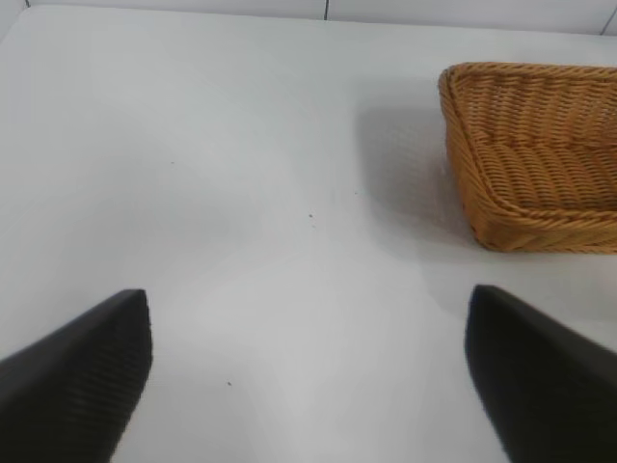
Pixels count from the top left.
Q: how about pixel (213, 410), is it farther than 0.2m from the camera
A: Yes.
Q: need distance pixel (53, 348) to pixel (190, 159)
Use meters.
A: 0.423
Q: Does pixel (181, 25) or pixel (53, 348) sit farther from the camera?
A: pixel (181, 25)
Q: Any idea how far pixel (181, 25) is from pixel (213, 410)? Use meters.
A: 0.481
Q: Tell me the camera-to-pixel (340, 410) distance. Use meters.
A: 0.360
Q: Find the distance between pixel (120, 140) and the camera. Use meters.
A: 0.505
